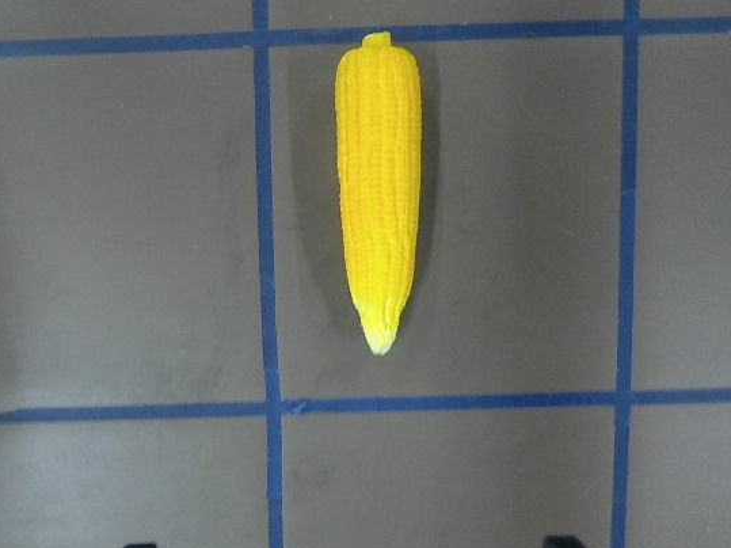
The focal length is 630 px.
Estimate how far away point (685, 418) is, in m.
0.425
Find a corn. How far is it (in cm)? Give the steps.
Location: (376, 73)
Endpoints: (378, 33), (378, 354)
Size in pixels = 354 - 33 = 321 px
Actual size ≈ 19.1 cm
Distance from the camera = focal length * actual size / size in pixels = 630 * 19.1 / 321 = 37.5 cm
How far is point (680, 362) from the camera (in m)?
0.420
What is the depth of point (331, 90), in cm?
40.1
